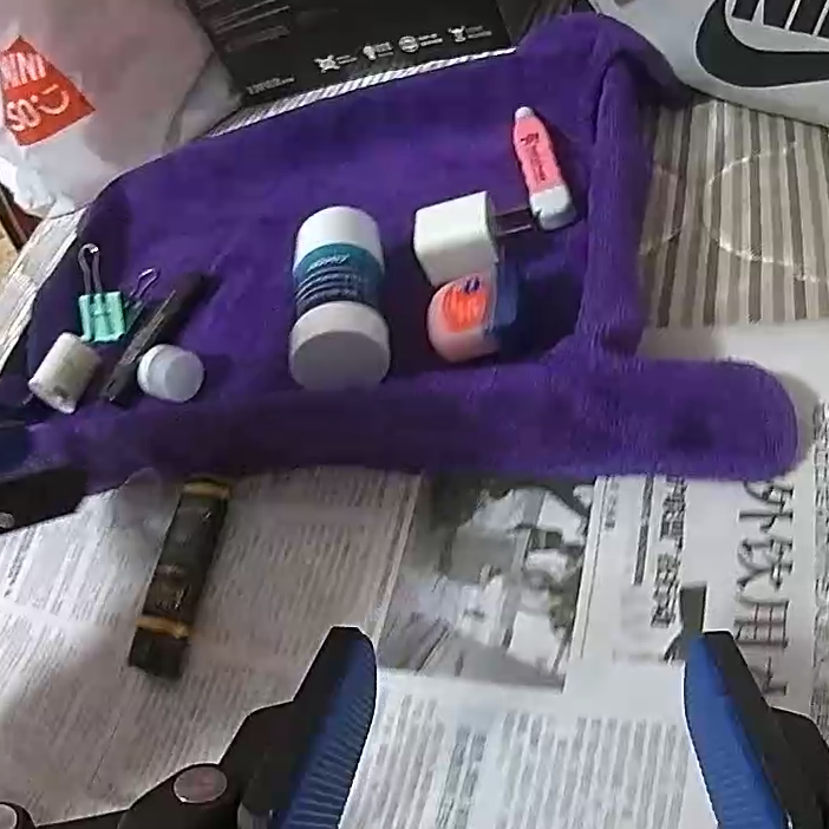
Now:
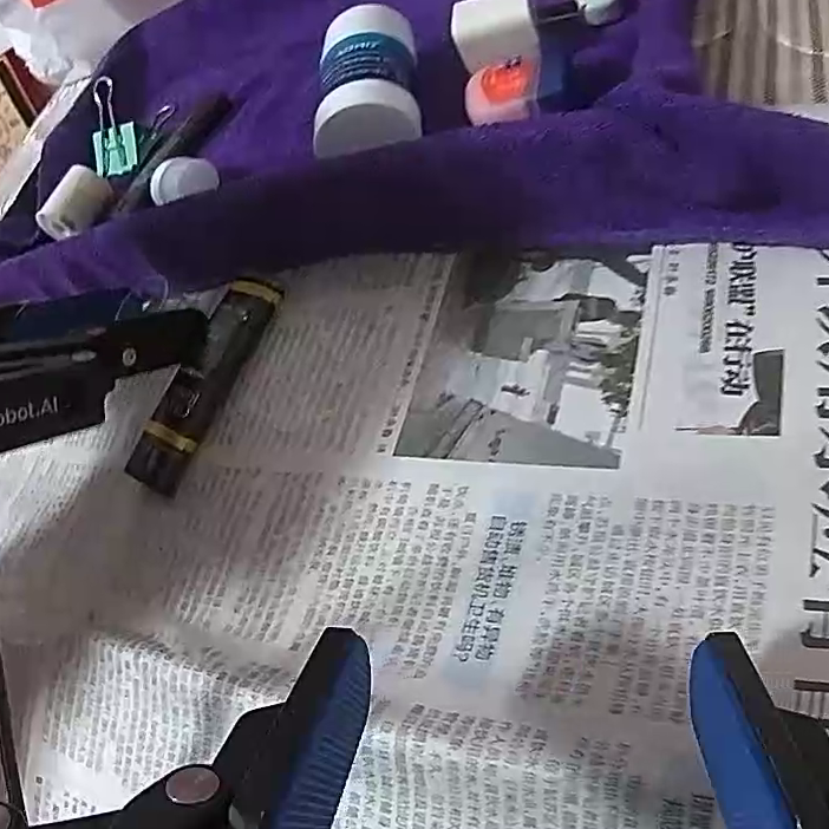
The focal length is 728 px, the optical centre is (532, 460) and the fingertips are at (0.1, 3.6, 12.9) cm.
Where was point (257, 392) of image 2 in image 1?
[244, 596]
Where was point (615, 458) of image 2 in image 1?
[561, 681]
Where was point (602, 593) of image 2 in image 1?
[550, 796]
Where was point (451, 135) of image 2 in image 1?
[417, 381]
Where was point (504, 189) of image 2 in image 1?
[464, 431]
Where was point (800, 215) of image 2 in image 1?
[726, 454]
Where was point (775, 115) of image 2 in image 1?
[707, 364]
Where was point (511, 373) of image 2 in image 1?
[472, 598]
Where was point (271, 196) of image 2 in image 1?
[257, 415]
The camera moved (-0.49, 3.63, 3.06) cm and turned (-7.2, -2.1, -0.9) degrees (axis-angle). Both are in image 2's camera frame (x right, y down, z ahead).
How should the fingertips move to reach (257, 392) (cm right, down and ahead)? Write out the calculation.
Same point in image 1: (244, 596)
Lens distortion: too large to triangulate
Estimated depth ≈ 21.3 cm
Right of the camera ≈ -8.5 cm
Down from the camera ≈ -2.1 cm
From the fingertips = (right, down, depth) - fingertips = (-8.5, -2.1, 21.3) - (0.1, 3.6, 12.9) = (-8.6, -5.7, 8.4) cm
Between the fingers? no
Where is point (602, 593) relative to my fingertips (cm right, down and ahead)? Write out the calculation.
Same point in image 1: (550, 796)
Lens distortion: too large to triangulate
Estimated depth ≈ 15.2 cm
Right of the camera = (x - centre x) · depth / focal length = (602 - 532) · 15.2 / 728 = 1.5 cm
Down from the camera = (y - centre y) · depth / focal length = (593 - 460) · 15.2 / 728 = 2.8 cm
From the fingertips = (right, down, depth) - fingertips = (1.5, 2.8, 15.2) - (0.1, 3.6, 12.9) = (1.4, -0.8, 2.3) cm
Between the fingers? no
